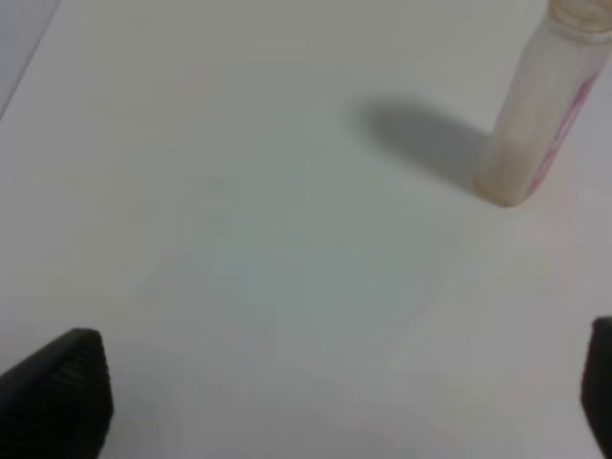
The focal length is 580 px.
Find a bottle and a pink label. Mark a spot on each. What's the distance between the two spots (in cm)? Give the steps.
Bottle: pixel (566, 53), depth ≈ 29.5 cm
Pink label: pixel (583, 93), depth ≈ 32.0 cm
Gap across the image ≈ 2.5 cm
Depth gap = 32.0 - 29.5 = 2.5 cm
Straight-line distance = √(gap across the image² + depth gap²) = √(2.5² + 2.5²) = 3.5 cm
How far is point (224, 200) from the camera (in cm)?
39.1
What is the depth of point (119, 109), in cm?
44.3
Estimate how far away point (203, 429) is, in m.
0.30
